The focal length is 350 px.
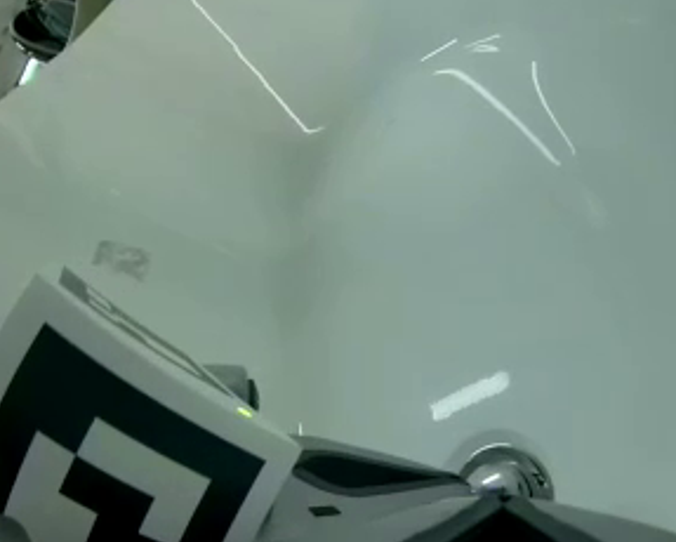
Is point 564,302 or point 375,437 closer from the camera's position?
point 564,302

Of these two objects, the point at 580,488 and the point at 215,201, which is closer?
the point at 580,488

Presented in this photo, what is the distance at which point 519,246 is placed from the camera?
0.766ft

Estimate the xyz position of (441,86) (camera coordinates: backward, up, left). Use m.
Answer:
(-0.466, 0.259, -0.123)

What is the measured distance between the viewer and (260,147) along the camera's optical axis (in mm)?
649

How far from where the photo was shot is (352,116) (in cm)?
63.9

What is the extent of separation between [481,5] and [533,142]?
0.336m

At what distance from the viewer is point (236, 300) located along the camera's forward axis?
452 mm

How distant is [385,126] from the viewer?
21.06 inches

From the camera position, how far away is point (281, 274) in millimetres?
498

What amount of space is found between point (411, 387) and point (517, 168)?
0.660 feet

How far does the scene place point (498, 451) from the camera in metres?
0.182

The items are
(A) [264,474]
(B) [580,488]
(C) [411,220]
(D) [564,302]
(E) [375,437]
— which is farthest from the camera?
(C) [411,220]

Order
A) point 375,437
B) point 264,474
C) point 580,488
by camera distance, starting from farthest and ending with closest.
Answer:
point 375,437 > point 580,488 > point 264,474

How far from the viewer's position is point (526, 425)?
174 millimetres

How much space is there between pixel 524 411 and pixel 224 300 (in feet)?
1.184

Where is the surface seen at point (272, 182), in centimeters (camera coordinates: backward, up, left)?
(-61.6, 14.0, 10.9)

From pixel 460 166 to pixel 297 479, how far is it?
0.309m

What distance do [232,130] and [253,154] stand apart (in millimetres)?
58

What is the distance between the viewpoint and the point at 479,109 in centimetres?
36.2

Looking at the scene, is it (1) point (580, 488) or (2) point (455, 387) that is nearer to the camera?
(1) point (580, 488)

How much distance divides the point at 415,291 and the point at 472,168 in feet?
0.427

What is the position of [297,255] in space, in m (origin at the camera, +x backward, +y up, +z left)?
(-0.515, 0.021, 0.054)
